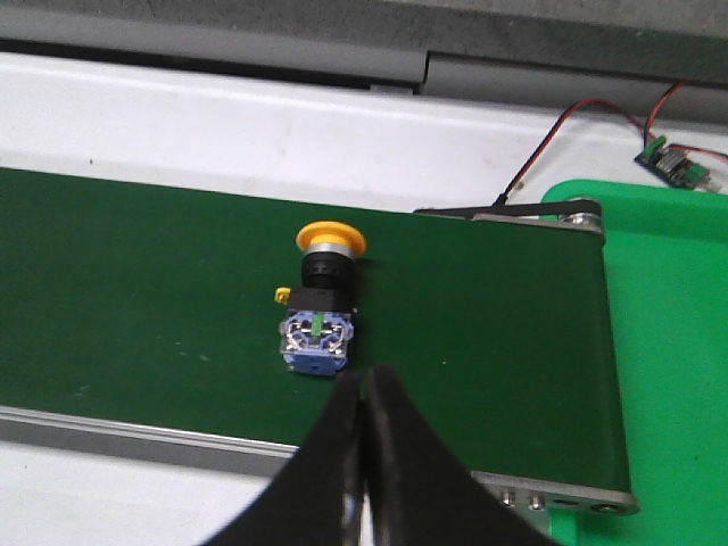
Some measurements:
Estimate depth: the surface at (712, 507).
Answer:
31.3cm.
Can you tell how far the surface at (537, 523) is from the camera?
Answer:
30.3cm.
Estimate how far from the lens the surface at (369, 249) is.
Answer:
32.9cm.
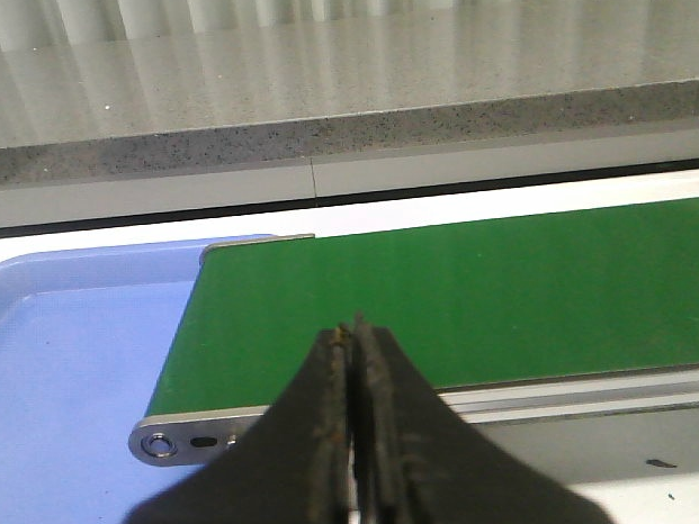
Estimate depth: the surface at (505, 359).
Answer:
26.1cm.
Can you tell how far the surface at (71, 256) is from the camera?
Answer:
46.3cm.
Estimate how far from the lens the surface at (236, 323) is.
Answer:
30.6cm.
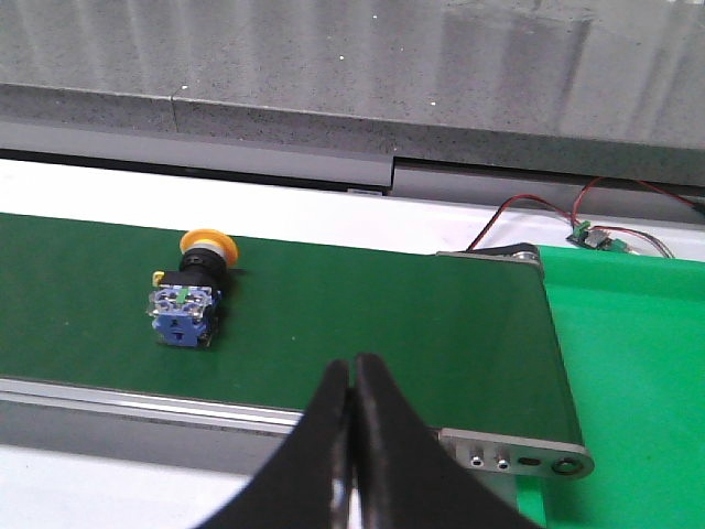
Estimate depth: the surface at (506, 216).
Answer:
56.3cm.
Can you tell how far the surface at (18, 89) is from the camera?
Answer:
55.3cm.
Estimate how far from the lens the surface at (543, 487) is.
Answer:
31.1cm.
